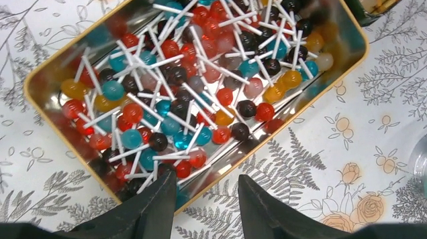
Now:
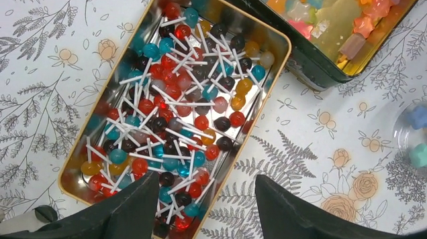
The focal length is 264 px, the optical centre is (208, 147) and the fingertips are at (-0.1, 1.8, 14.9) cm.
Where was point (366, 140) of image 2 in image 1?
[382, 159]
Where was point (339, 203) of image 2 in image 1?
[338, 224]
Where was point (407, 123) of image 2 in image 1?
out of view
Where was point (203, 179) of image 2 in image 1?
[198, 161]
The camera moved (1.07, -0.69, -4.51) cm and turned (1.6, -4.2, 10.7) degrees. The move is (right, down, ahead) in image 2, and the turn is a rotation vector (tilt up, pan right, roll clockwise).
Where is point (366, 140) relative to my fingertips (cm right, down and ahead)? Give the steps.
In image 1: (382, 159)
Lens distortion: small
With the camera's turn undone = (382, 159) rotated by (-1.6, 4.2, -10.7) degrees = (411, 131)
Disparity in x = 411 - 366 = 45 px
Pixels from centre = 411 - 208 = 203 px
Depth = (focal length * move right - pixels from centre * move ahead) / disparity = (264 * 1.07 - 203 * (-4.51)) / 45 = (282.48 - (-915.53)) / 45 = 1198.01 / 45 = 26.6 cm
Right of the camera: about 16.1 cm
Down from the camera: about -0.7 cm
Offset = (right, down, depth) - fingertips = (16.1, -0.7, 26.6) - (-0.1, 1.8, 14.9) = (16.2, -2.5, 11.7) cm
Would closing now pinch that exact spot? no
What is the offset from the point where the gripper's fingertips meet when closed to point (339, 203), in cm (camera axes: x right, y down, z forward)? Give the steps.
In image 1: (338, 224)
Lens distortion: small
With the camera's turn undone = (338, 224) rotated by (-1.6, 4.2, -10.7) degrees = (378, 207)
Disparity in x = 378 - 339 = 39 px
Pixels from centre = 378 - 208 = 170 px
Depth = (focal length * move right - pixels from centre * move ahead) / disparity = (264 * 1.07 - 170 * (-4.51)) / 39 = (282.48 - (-766.7)) / 39 = 1049.18 / 39 = 26.9 cm
Right of the camera = (x - centre x) * depth / focal length = (339 - 208) * 26.9 / 264 = 13.3 cm
Down from the camera = (y - centre y) * depth / focal length = (203 - 147) * 26.9 / 264 = 5.7 cm
Offset = (right, down, depth) - fingertips = (13.3, 5.7, 26.9) - (-0.1, 1.8, 14.9) = (13.4, 3.9, 12.0) cm
Would closing now pinch that exact spot? no
